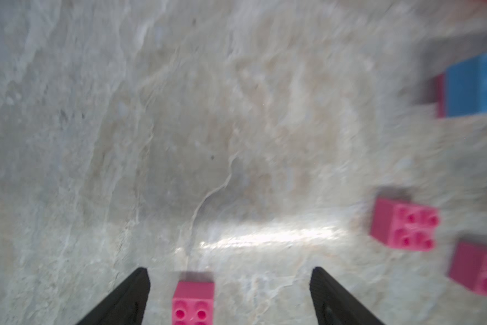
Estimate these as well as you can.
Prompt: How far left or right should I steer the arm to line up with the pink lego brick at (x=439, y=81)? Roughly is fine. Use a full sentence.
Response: Compared with the fingertips, the pink lego brick at (x=439, y=81) sits off to the side by 16 centimeters right.

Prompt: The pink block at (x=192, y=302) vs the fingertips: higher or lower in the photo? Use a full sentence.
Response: The pink block at (x=192, y=302) is lower in the photo.

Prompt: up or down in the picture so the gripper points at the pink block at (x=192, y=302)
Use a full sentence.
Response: Pointing the TCP at the pink block at (x=192, y=302) means moving it in the image down.

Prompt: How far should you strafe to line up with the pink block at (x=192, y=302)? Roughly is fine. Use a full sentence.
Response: Seen from the wrist camera, the pink block at (x=192, y=302) is offset from the fingertips by 3 centimeters left.

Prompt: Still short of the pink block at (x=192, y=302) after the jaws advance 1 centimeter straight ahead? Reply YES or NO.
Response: YES

